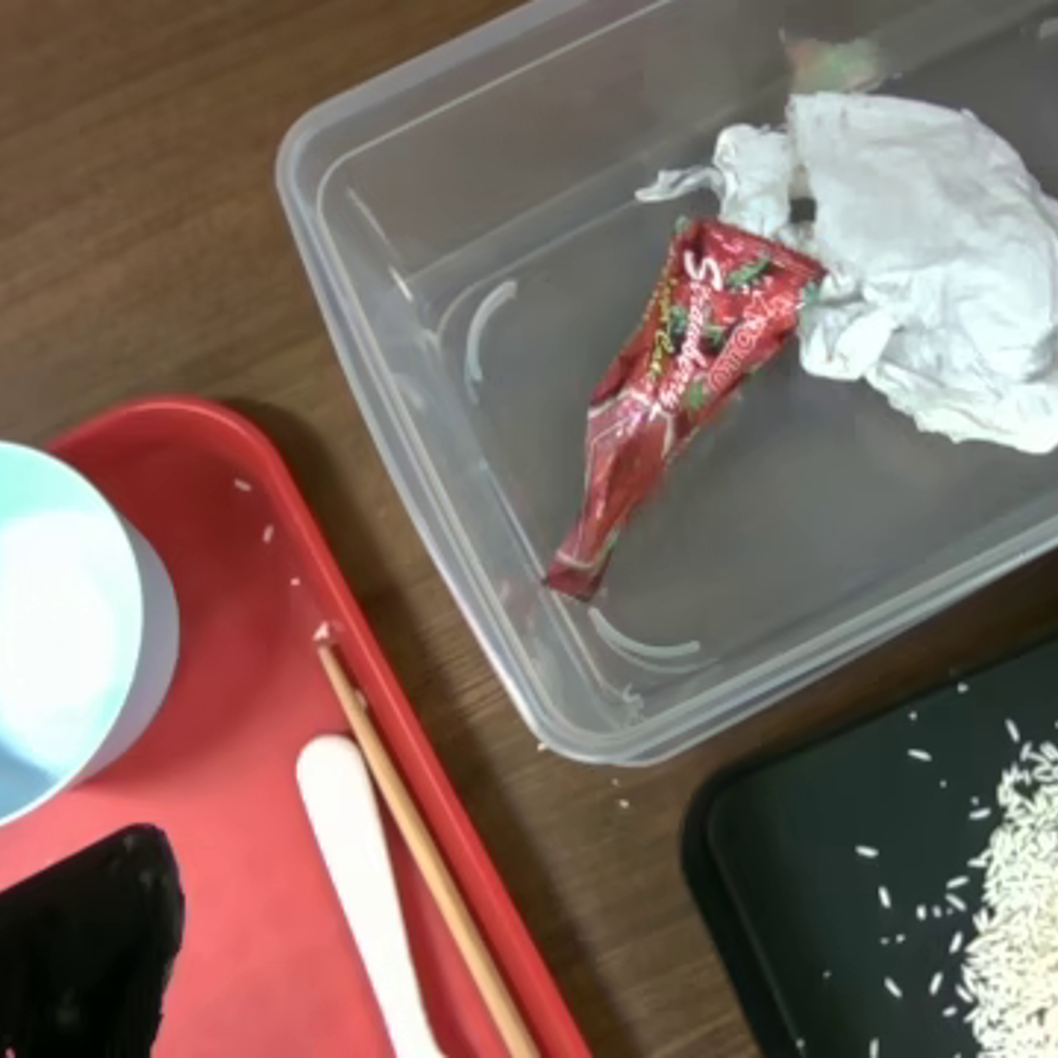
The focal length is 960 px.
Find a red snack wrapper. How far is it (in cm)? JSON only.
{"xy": [739, 280], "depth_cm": 31.6}
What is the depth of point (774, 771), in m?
0.310
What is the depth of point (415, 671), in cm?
32.3
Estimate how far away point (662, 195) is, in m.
0.340
